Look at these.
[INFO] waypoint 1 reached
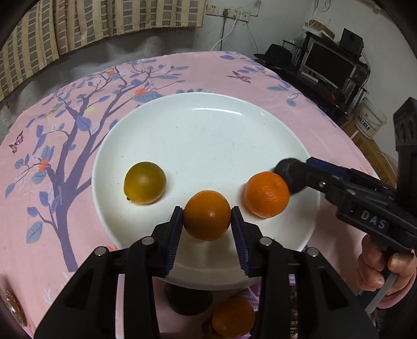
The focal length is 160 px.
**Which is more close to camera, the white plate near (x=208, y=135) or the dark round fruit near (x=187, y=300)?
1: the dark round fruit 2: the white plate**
1: the dark round fruit

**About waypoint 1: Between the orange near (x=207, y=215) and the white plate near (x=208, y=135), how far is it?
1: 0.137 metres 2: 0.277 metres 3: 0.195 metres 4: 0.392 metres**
1: 0.137 metres

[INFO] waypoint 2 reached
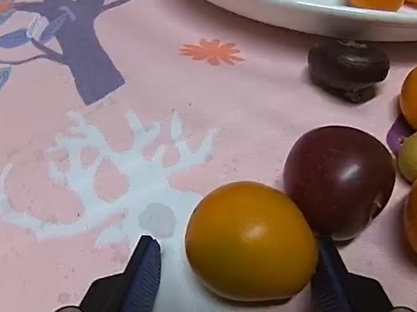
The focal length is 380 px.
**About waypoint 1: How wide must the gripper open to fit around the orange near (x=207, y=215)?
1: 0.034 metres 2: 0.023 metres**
1: 0.034 metres

